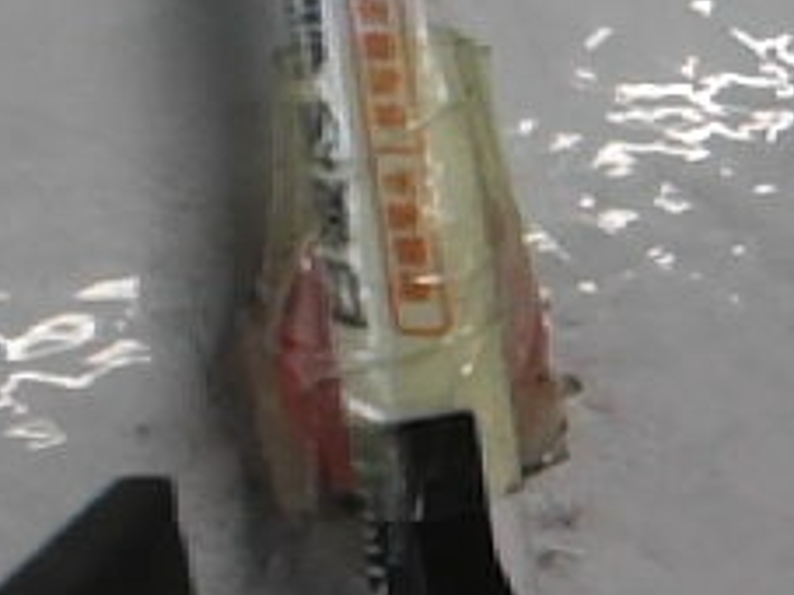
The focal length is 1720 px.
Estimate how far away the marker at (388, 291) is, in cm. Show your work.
Physical span ~ 1.6 cm
Endpoints: (327, 301), (500, 274)
Span in pixels = sqrt((500 - 327)**2 + (301 - 274)**2) = 175 px
Distance from the camera = focal length * physical span / span in pixels = 1720 * 1.6 / 175 = 15.7 cm
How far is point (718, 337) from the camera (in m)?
0.200
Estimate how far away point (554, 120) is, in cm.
19.2
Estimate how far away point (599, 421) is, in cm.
18.8
